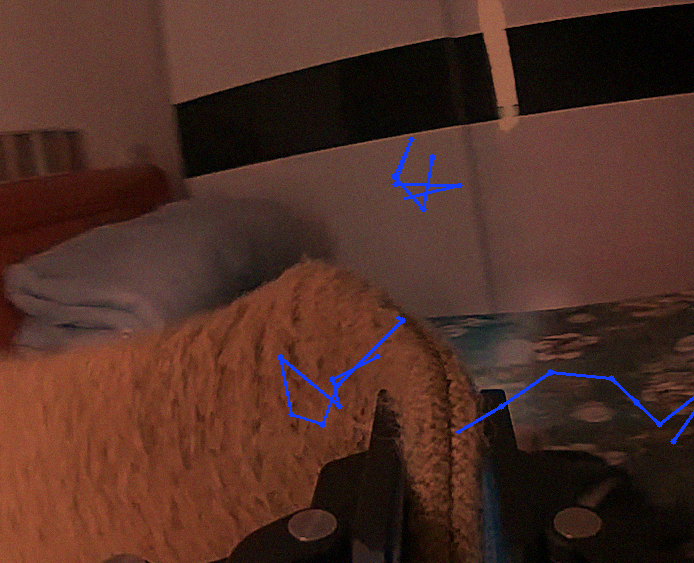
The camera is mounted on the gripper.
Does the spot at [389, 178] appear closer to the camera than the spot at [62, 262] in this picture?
no
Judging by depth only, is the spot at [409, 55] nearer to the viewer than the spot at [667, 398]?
no
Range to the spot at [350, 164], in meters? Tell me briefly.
Roughly 2.04 m.
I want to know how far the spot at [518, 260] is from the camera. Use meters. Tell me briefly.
1.91 m.
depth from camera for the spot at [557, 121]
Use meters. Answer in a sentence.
That's 1.79 m.
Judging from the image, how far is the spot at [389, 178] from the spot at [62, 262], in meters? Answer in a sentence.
It comes to 1.11 m.
